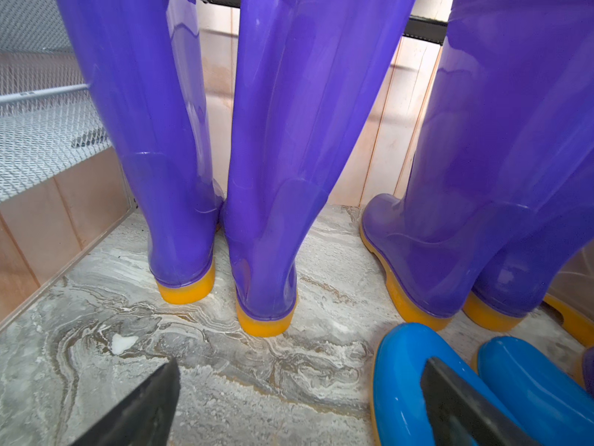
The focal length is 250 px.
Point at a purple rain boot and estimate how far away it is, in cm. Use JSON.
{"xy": [538, 78], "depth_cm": 14.5}
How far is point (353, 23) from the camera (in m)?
0.12
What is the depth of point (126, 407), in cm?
7.0
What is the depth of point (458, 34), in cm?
20.6
